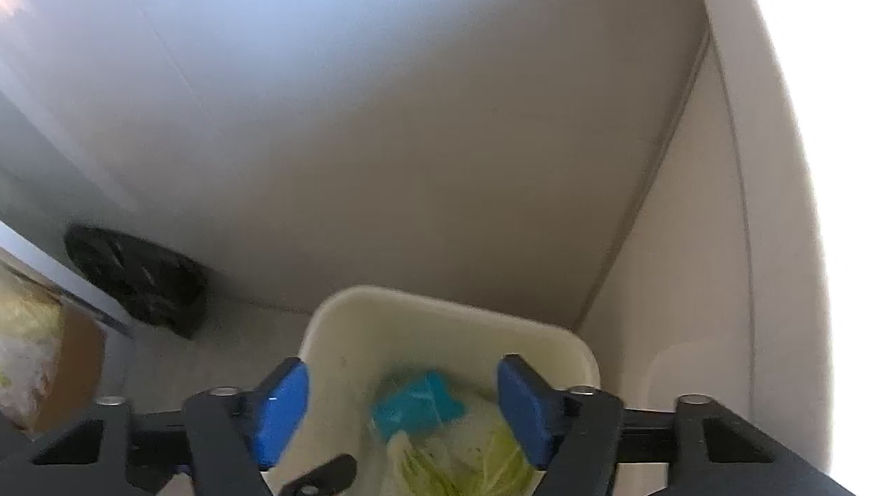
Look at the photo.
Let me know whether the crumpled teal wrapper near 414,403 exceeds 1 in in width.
Yes.

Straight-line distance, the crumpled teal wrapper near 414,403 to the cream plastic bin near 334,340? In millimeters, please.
117 mm.

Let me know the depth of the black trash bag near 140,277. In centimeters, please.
81.1 cm.

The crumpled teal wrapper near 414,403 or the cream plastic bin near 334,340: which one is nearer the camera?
The cream plastic bin.

